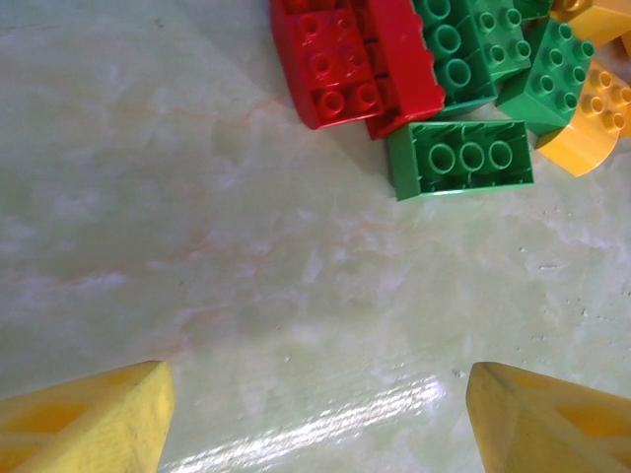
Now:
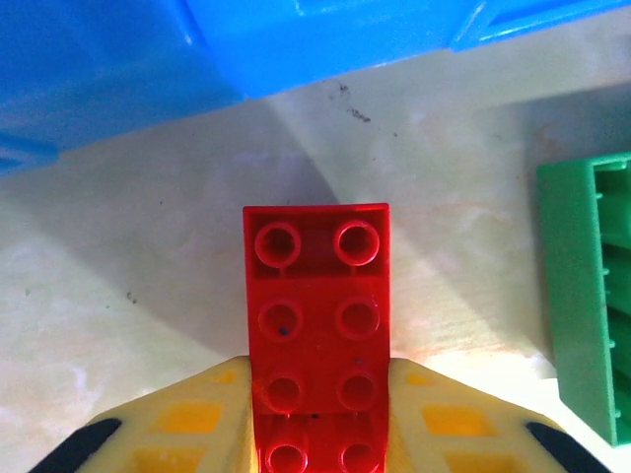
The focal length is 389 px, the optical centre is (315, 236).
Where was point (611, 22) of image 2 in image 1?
out of view
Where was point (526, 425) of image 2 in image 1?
on the gripper
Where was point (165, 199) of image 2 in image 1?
out of view
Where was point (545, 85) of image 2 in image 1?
out of view
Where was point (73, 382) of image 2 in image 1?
[107, 75]
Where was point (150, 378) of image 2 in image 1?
[167, 79]
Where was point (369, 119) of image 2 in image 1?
out of view
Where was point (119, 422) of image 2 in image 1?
on the gripper
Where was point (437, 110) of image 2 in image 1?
out of view
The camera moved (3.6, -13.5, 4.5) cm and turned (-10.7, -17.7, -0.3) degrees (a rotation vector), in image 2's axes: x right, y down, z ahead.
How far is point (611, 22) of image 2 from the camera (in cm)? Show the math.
In image 1: out of view, so can't triangulate
Depth: about 9.7 cm
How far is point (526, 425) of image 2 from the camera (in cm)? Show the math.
In image 1: it moves with the camera, so can't triangulate
Depth: about 6.1 cm
